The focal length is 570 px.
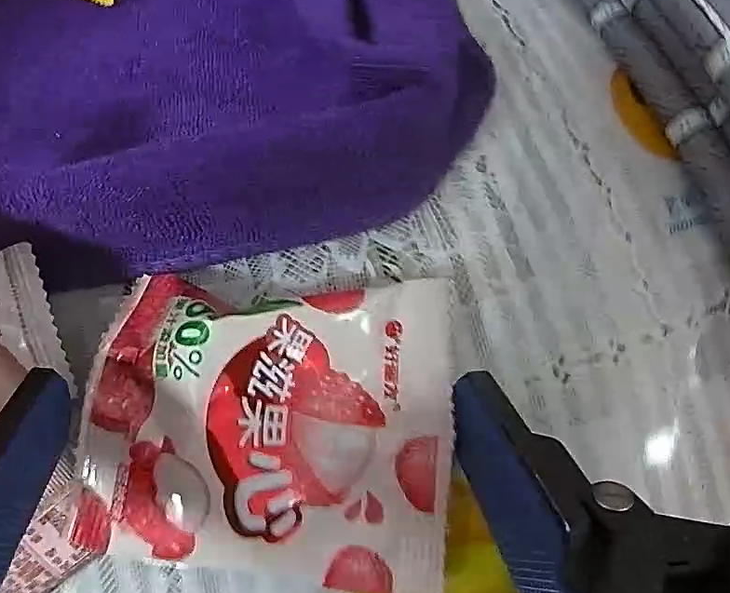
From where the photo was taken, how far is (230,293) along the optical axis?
5.04 inches

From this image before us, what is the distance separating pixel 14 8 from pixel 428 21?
155mm

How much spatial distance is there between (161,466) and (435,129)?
0.275 ft

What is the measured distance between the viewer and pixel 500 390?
0.109 metres

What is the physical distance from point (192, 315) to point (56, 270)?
36 millimetres

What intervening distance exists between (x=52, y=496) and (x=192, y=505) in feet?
0.098

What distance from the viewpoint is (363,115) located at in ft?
0.330

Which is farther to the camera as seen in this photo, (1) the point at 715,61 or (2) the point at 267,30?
(2) the point at 267,30

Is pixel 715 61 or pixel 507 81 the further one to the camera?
pixel 507 81

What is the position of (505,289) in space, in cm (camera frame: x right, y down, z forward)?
(3.2, -0.1, 12.9)

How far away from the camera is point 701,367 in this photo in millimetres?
121

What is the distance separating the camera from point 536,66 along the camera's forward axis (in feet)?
0.493

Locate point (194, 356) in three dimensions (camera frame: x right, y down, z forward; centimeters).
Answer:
(-3.3, 1.2, 10.7)

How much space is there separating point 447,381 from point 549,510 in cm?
4.1

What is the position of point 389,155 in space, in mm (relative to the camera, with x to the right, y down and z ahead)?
(5, -27, 107)

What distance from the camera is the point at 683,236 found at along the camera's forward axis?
13.2cm

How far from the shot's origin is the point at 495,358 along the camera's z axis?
0.404 feet

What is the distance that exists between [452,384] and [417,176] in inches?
1.72

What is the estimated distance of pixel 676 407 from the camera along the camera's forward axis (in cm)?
11.8

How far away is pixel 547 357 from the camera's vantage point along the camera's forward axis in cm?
12.3
